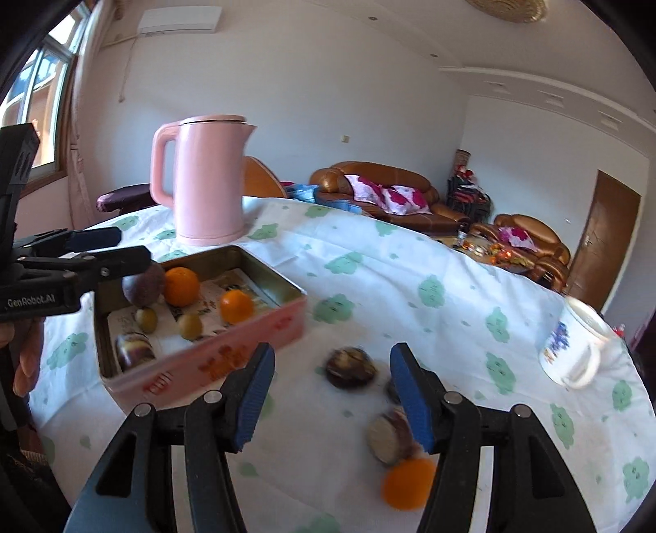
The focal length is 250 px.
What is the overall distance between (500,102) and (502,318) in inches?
189.24

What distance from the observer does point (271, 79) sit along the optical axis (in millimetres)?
1877

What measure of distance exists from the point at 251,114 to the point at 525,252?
11.528ft

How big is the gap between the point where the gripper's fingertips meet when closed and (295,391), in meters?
0.09

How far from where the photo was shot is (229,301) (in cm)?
23.5

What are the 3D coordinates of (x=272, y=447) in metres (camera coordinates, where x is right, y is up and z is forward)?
(-0.041, -0.115, 0.145)

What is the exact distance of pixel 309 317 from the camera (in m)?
0.28

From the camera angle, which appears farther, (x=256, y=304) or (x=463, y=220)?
(x=463, y=220)

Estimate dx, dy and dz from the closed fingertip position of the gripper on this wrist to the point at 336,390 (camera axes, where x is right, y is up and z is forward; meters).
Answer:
(0.004, -0.055, 0.071)

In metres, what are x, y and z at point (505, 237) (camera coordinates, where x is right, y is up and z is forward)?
(2.254, 0.579, 2.651)

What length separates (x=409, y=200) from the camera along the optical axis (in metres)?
2.76

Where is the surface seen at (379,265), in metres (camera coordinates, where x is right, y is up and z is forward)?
(0.078, 0.028, 0.405)

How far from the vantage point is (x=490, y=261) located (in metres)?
1.59

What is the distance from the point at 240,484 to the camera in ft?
0.38

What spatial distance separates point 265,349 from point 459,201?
4156mm

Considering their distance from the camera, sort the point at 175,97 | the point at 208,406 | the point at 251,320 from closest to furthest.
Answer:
the point at 208,406, the point at 251,320, the point at 175,97

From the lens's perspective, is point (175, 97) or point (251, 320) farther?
point (175, 97)

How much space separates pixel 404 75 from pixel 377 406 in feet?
12.82

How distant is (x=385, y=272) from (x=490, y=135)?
15.106ft

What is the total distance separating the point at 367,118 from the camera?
2.64 m

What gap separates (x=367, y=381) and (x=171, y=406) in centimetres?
16.2

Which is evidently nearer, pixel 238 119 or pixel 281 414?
pixel 281 414

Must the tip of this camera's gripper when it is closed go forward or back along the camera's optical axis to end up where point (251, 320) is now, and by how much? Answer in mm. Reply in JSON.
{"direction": "forward", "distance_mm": 63}

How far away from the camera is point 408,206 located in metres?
2.68

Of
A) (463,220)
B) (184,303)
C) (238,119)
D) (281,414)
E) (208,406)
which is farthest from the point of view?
(463,220)

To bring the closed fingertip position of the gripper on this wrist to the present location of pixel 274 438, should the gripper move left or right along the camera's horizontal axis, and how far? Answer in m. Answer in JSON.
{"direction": "left", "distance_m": 0.042}

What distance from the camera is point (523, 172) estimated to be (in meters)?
2.88
